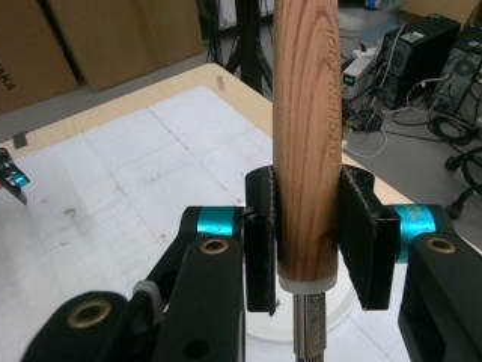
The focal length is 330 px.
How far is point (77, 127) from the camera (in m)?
0.635
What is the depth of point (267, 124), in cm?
63.5
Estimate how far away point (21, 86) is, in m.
1.597
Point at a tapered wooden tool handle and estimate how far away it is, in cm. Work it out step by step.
Pixel: (306, 86)
Edges: (273, 147), (339, 147)
Size in pixels = 339 − 273 = 66 px
Real size ≈ 2.0 cm
Depth = focal length × real size / size in pixels = 330 × 2.0 / 66 = 10.0 cm
